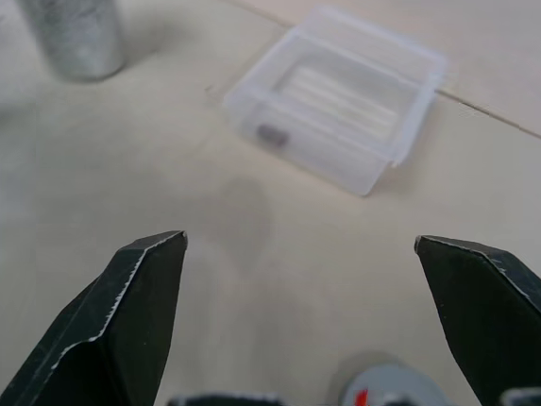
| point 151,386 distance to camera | 72 mm. |
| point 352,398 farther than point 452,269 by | 80 mm. |
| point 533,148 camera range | 284 mm. |
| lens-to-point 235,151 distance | 242 mm. |
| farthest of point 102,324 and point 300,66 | Point 300,66. |
